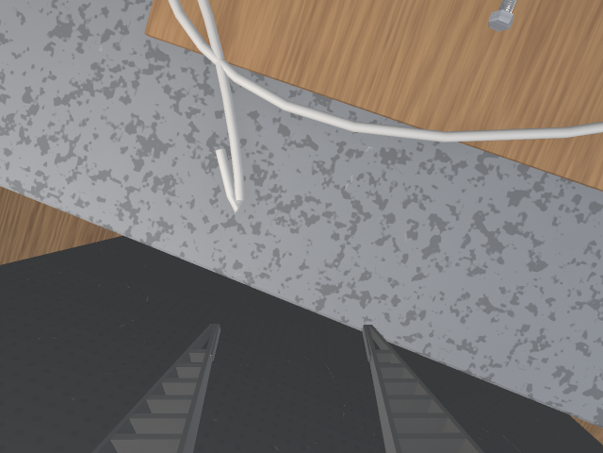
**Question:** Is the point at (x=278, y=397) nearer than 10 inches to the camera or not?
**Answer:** No

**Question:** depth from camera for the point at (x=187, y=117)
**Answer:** 7 inches

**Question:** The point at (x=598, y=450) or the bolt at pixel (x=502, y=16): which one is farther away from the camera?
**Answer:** The point at (x=598, y=450)

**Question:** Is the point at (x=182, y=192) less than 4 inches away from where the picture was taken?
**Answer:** No

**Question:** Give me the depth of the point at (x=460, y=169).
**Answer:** 7 inches

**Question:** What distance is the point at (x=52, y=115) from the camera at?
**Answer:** 7 inches

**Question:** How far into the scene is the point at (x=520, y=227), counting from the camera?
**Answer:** 7 inches

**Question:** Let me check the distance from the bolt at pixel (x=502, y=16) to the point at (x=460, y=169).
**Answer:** 3 inches

